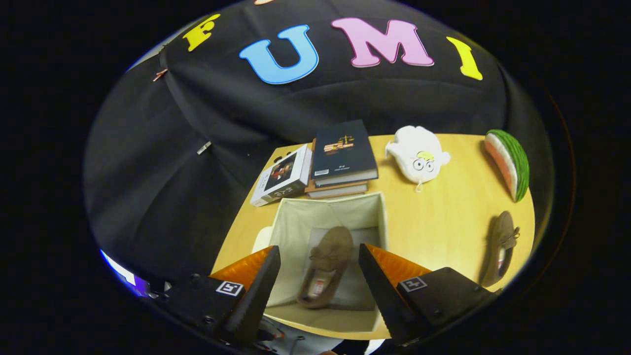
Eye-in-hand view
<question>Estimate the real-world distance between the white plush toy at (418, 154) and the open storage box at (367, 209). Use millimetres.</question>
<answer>approx. 238 millimetres</answer>
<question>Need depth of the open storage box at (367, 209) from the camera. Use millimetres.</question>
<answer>approx. 295 millimetres</answer>
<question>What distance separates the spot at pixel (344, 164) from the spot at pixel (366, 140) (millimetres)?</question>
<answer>approx. 125 millimetres</answer>
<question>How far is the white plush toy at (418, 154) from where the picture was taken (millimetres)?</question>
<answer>approx. 368 millimetres</answer>
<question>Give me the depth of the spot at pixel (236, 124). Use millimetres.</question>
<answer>approx. 766 millimetres</answer>
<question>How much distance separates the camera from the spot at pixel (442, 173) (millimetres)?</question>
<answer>approx. 406 millimetres</answer>
